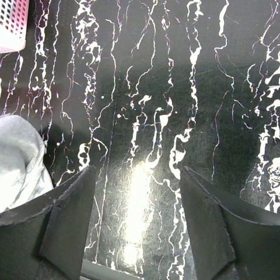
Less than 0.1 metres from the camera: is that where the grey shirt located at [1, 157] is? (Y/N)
N.
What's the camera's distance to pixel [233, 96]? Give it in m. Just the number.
0.330
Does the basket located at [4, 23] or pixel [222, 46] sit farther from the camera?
basket located at [4, 23]
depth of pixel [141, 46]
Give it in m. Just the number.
0.390
